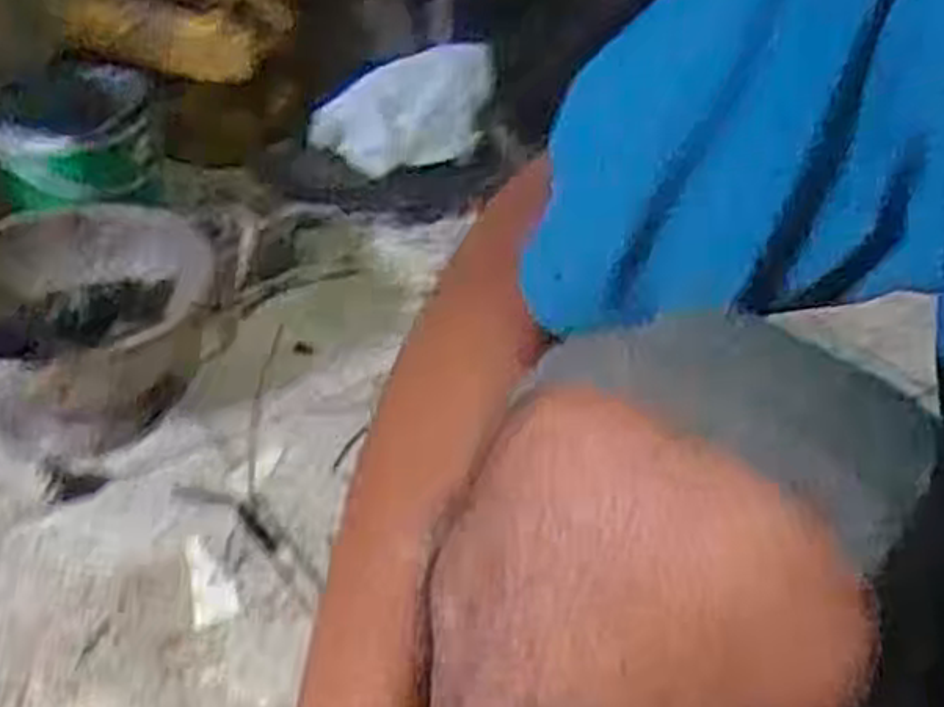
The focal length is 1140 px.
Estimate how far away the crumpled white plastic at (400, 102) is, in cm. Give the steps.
Edges: (306, 133), (493, 89)
Actual size ≈ 22.1 cm
Size in the image = √((493 − 306)² + (133 − 89)²) = 192 px
Distance from the camera = focal length × actual size / size in the image = 1140 × 22.1 / 192 = 131.2 cm
